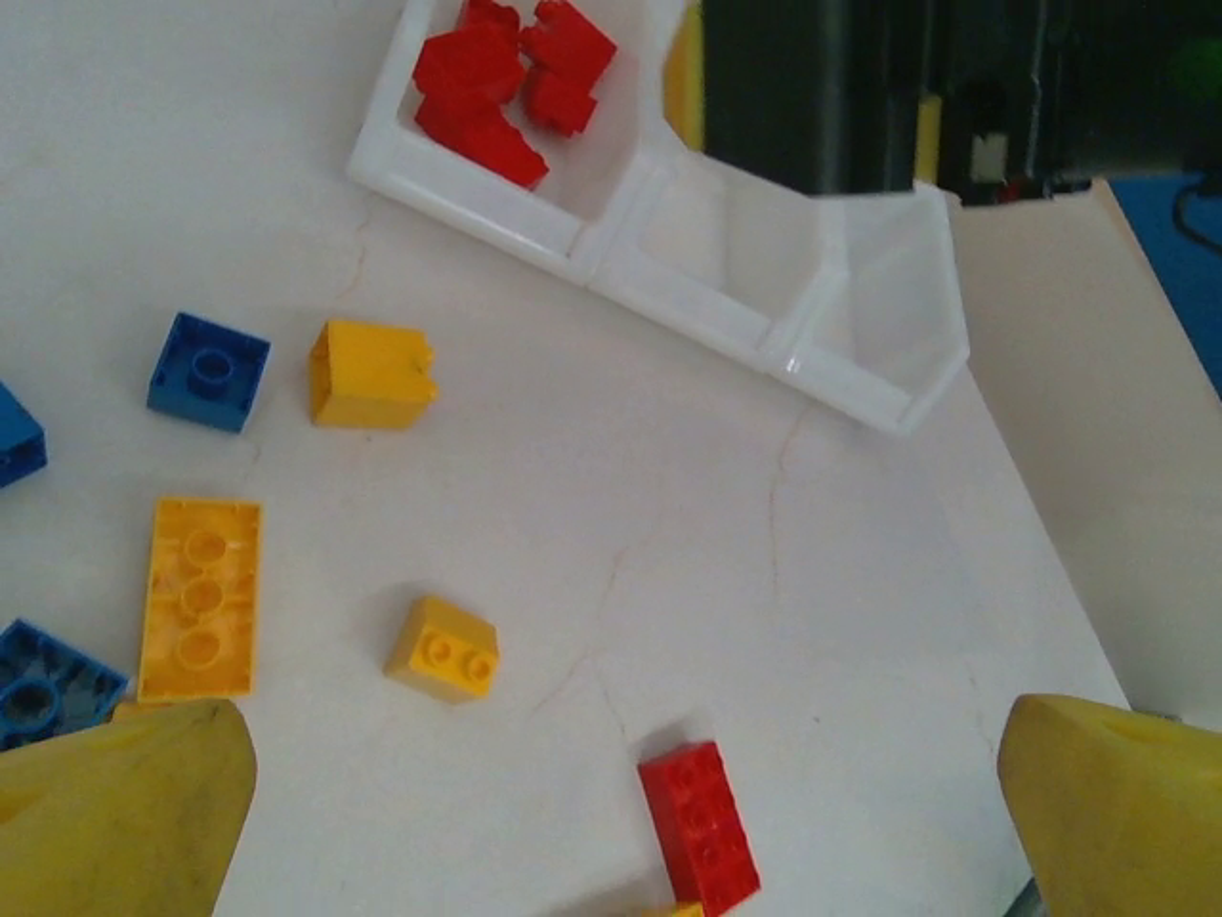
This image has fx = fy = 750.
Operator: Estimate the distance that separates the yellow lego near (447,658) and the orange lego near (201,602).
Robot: Going straight from the yellow lego near (447,658) to the orange lego near (201,602) covers 0.08 m.
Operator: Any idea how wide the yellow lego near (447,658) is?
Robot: To fit around the yellow lego near (447,658), the fingers should spread 0.04 m.
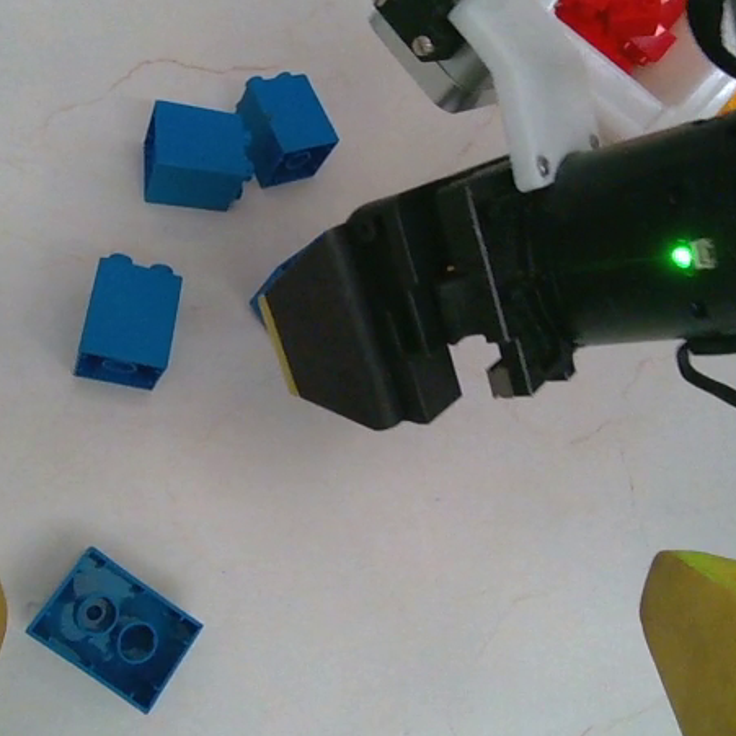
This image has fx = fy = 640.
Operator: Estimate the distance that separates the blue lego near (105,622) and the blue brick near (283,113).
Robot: Going straight from the blue lego near (105,622) to the blue brick near (283,113) covers 0.22 m.
